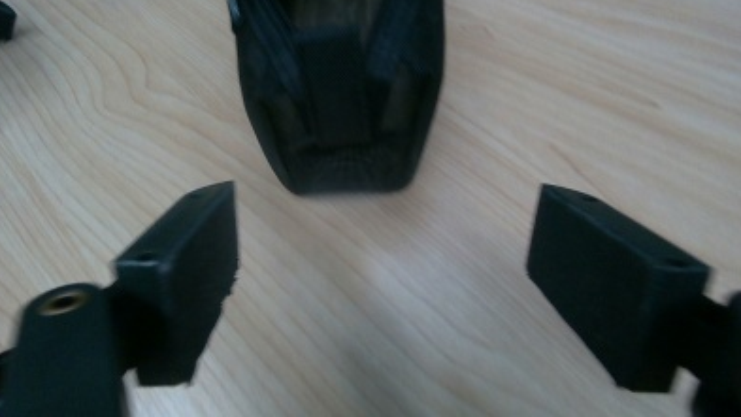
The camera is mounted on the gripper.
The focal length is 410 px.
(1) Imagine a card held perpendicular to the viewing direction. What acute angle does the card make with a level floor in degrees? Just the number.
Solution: 34
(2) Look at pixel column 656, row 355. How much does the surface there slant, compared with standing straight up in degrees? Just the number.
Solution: 39
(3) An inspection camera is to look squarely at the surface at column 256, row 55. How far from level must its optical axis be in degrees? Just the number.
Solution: 51
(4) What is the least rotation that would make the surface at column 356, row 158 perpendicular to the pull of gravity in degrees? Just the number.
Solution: 90
